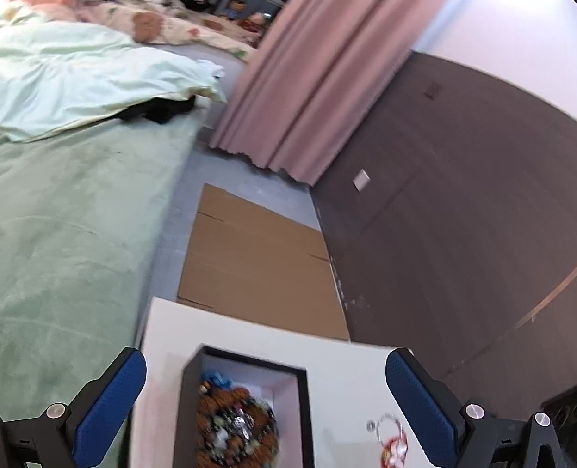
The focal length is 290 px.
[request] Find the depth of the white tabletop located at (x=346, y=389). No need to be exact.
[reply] Approx. 33cm.
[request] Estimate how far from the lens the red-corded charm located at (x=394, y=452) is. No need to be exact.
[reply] Approx. 28cm.
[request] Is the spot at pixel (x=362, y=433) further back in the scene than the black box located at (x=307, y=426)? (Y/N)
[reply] Y.
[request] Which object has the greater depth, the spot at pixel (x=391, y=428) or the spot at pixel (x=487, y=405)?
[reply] The spot at pixel (x=487, y=405).
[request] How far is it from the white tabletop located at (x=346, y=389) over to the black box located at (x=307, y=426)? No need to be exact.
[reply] Approx. 14cm.
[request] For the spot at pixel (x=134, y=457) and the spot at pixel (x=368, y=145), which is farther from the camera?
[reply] The spot at pixel (x=368, y=145).
